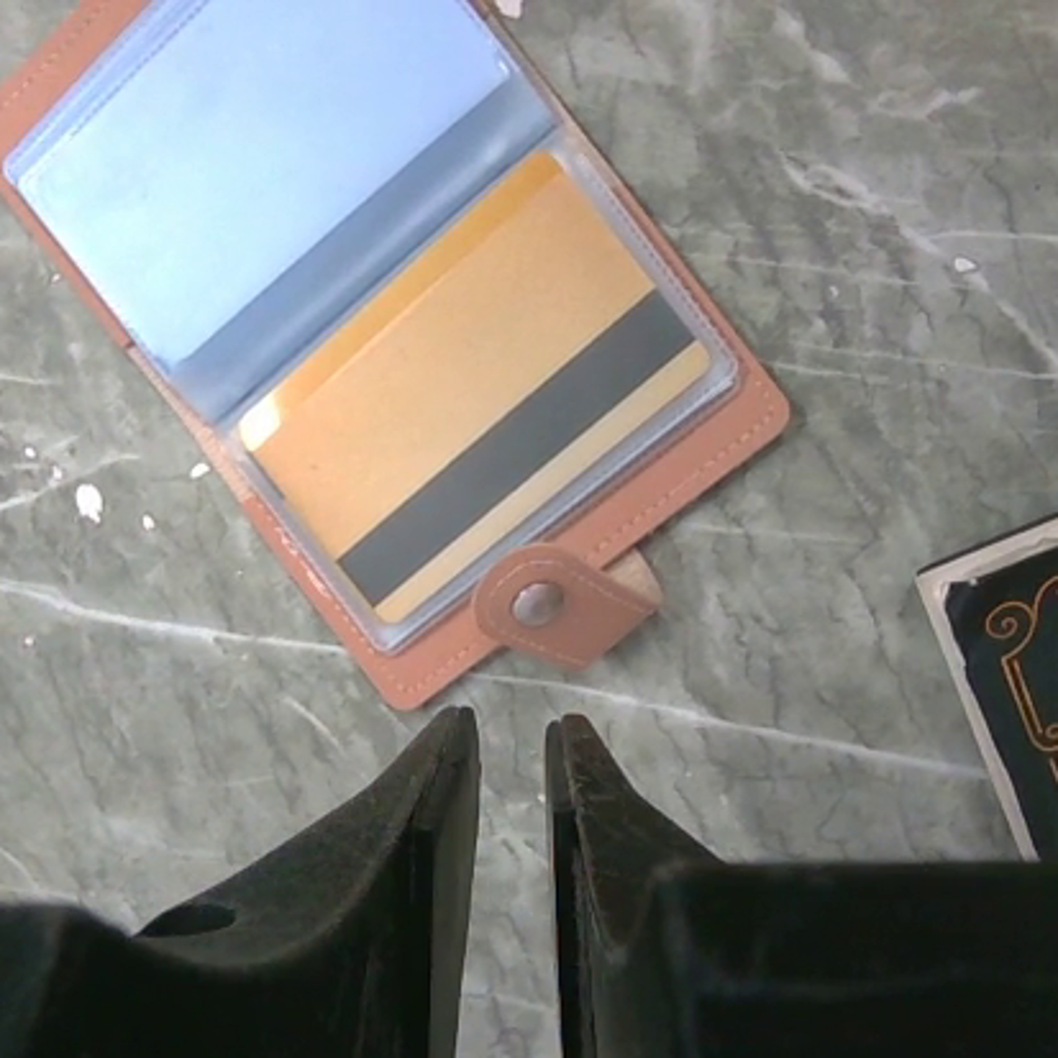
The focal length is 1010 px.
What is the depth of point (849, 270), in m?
0.197
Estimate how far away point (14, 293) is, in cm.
22.8
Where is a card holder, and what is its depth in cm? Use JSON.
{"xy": [334, 216], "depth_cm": 20.3}
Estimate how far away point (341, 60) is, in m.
0.199
